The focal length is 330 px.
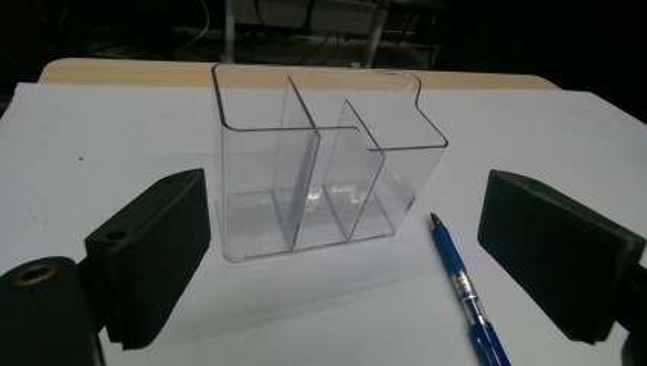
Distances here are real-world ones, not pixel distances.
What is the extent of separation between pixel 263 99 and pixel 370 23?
1.692 metres

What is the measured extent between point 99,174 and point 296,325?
17.7cm

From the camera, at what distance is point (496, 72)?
1.309 meters

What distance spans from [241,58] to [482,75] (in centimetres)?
143.4

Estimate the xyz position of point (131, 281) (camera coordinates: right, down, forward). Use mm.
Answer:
(-37, 19, 63)

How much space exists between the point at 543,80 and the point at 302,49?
1567 millimetres

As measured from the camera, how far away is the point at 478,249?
0.256 m

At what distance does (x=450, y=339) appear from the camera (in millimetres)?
200

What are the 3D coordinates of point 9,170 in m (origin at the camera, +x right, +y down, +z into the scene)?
(-0.214, -0.009, 0.224)

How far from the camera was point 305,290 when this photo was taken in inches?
8.07

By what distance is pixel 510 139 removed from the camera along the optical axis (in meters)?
0.384

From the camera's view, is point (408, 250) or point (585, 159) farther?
point (585, 159)

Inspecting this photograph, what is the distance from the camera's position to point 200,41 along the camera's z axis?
70.72 inches

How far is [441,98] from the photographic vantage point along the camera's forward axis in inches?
16.83

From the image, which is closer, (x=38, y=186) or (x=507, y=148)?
(x=38, y=186)

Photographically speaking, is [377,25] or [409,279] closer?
[409,279]

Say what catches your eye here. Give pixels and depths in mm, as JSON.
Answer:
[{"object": "organizer", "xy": [321, 162], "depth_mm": 167}, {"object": "pen", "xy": [461, 292], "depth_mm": 217}]

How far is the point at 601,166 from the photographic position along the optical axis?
0.384 m
